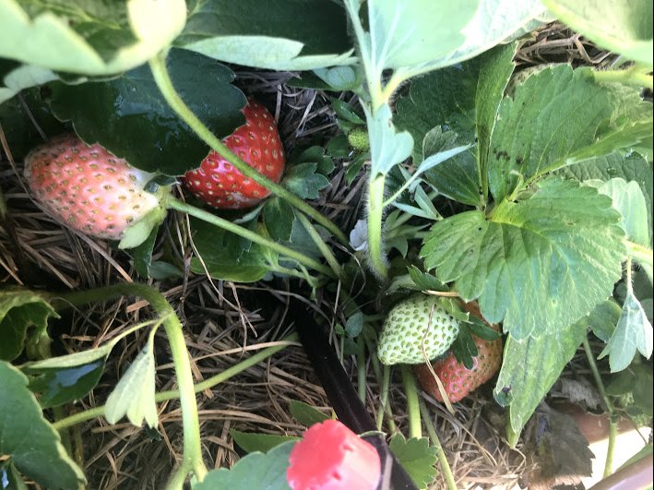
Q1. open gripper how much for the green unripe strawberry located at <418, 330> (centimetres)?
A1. 2.0 cm

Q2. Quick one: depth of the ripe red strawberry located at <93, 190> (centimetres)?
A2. 23.8 cm

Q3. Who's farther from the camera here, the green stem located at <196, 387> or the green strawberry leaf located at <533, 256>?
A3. The green stem

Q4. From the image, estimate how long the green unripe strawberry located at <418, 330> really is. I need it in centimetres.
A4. 2.8 cm

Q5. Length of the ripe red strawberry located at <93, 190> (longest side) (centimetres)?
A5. 4.1 cm

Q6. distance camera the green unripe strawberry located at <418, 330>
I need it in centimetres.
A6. 25.6 cm

